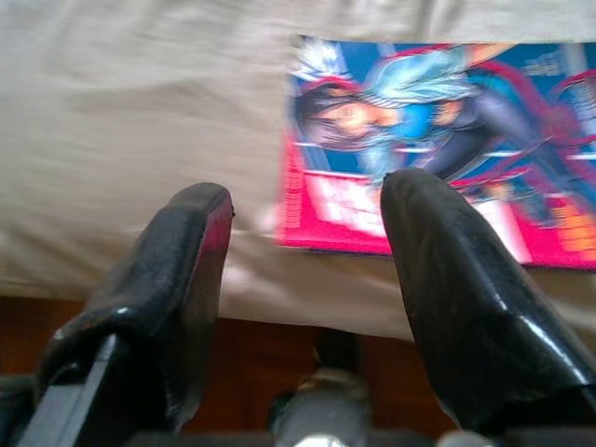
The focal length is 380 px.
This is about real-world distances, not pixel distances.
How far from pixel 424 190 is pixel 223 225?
0.155 feet

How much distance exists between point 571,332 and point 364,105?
0.744ft

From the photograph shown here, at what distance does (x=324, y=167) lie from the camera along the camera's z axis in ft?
0.844

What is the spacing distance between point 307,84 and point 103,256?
19.9 cm

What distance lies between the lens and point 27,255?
0.291 metres

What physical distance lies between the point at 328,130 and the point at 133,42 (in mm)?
164

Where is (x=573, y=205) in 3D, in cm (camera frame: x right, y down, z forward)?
(17.8, -0.9, 23.5)

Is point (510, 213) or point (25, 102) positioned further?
point (25, 102)

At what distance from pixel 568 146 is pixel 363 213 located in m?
0.142

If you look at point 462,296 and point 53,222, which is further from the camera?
point 53,222

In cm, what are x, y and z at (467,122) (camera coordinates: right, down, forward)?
(11.8, -6.6, 25.3)

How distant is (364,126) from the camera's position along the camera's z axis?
0.852ft

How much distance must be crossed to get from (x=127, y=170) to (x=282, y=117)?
0.389 feet

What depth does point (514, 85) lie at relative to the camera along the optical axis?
0.255 m

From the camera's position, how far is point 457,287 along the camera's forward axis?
6.2cm

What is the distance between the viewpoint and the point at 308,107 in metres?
0.265

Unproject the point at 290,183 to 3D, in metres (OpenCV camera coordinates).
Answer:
(-0.003, -0.024, 0.257)

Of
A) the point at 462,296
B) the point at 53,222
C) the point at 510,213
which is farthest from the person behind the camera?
the point at 53,222

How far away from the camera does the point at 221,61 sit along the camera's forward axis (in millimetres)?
276

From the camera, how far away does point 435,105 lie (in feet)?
0.844

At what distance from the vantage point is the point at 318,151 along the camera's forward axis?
26.0 cm

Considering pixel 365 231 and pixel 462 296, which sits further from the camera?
pixel 365 231

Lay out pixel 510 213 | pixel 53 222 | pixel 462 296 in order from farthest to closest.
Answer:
pixel 53 222
pixel 510 213
pixel 462 296
